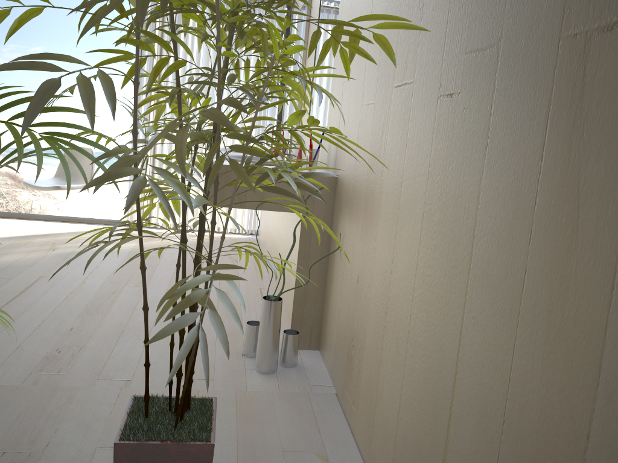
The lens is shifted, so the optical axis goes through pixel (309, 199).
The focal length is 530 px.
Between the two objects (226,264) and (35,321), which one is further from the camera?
(35,321)

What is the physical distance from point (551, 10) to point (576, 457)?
2.07ft

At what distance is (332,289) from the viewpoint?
85.0 inches

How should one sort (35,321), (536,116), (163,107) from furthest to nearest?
(35,321) → (163,107) → (536,116)

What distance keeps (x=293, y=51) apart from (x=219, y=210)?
152 inches

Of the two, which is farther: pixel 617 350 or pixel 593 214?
pixel 593 214

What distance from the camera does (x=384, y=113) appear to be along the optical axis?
5.40 ft

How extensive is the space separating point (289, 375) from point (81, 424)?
0.76 m

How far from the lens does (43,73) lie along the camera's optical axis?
13.5 metres

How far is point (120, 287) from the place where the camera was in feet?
9.64

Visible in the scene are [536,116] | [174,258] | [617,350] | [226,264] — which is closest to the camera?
[617,350]

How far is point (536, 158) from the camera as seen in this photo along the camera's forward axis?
817 mm

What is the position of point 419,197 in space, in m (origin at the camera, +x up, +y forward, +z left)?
(0.00, 1.29, -0.27)

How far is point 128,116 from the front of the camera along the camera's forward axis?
14.3m

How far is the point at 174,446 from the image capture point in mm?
1090

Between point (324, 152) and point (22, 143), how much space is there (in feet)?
5.77

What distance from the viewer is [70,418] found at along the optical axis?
1618 mm

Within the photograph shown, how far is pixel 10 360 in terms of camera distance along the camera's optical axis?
6.41ft

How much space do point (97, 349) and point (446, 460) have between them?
1.55m

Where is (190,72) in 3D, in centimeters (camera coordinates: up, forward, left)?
(107, 448, 100)

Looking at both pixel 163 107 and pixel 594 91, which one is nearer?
pixel 594 91

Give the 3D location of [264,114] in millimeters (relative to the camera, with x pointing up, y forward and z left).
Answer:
(737, 4645, 391)

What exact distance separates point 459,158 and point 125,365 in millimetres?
1533
